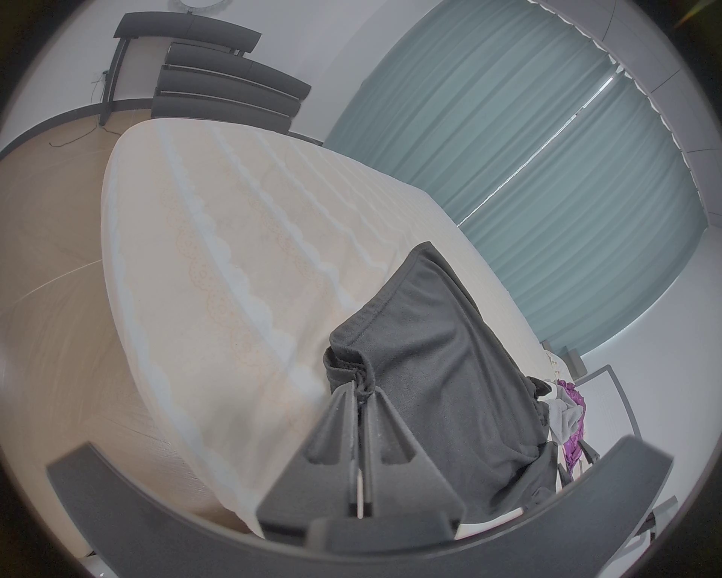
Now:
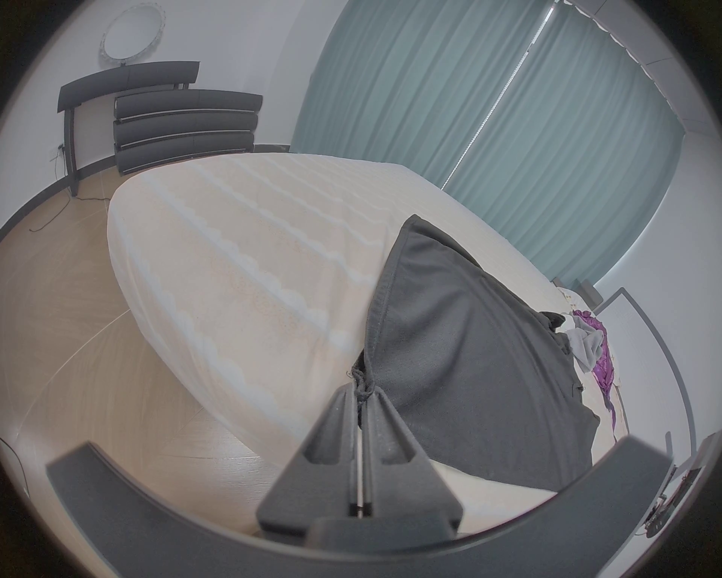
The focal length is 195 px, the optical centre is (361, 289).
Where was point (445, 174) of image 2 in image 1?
[465, 212]
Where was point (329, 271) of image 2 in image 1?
[314, 286]
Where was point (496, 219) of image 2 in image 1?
[502, 269]
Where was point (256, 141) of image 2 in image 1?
[292, 129]
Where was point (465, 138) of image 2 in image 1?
[494, 182]
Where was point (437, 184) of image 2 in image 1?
[454, 220]
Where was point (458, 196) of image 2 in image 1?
[471, 237]
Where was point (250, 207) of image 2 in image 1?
[250, 186]
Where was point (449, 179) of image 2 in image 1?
[467, 218]
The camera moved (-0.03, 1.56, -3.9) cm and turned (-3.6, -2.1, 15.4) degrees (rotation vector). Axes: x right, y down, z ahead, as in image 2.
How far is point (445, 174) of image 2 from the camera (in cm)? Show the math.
Match in image 1: (465, 212)
Lens distortion: too large to triangulate
Depth ≈ 138.3 cm
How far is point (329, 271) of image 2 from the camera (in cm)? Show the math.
Match in image 1: (314, 286)
Lens distortion: small
Without the rotation = (314, 286) rotated by (3.6, 2.1, -15.4) degrees = (321, 286)
Shift in y = 286 - 271 = 15 px
Pixels from centre = 286 - 289 = -3 px
Depth = (focal length · move down - pixels from centre · move ahead) / shift = (195 · 1.56 - (-3) · (-3.9)) / 15 = (304.2 - 11.7) / 15 = 292.5 / 15 = 19.5 cm
